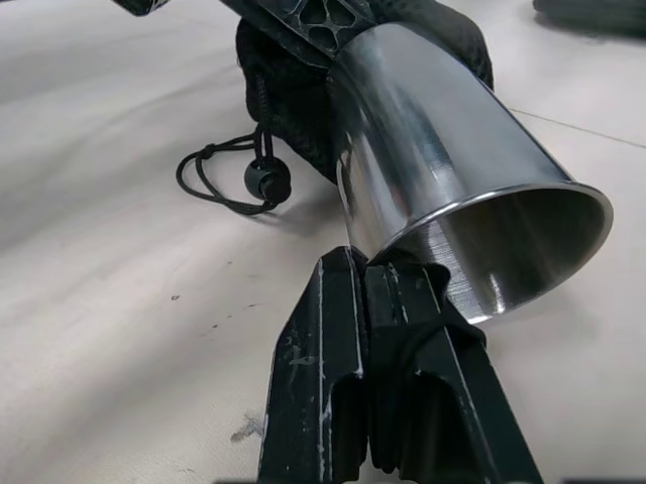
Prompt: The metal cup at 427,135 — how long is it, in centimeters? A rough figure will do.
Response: My estimate is 8 centimeters.

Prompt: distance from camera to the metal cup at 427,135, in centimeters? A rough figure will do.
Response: About 9 centimeters.

